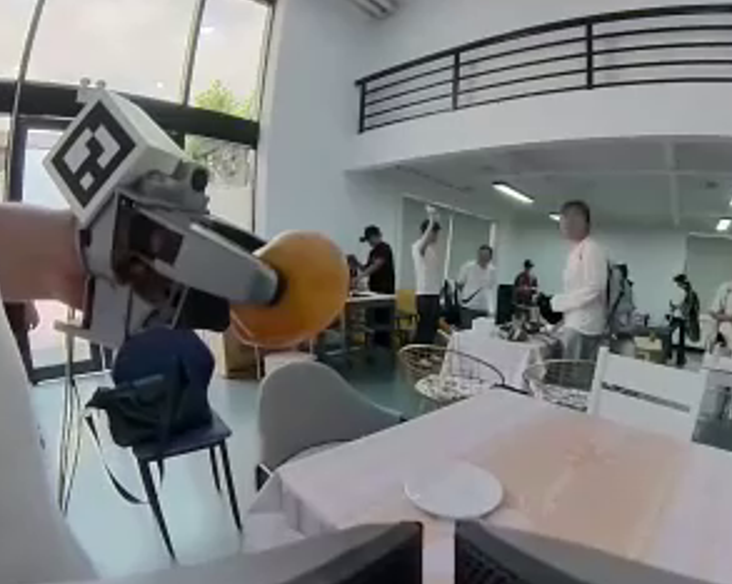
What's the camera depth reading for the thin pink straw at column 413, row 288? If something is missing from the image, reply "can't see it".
can't see it
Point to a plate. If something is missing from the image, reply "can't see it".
column 458, row 490
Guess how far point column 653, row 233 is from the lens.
4.94 metres
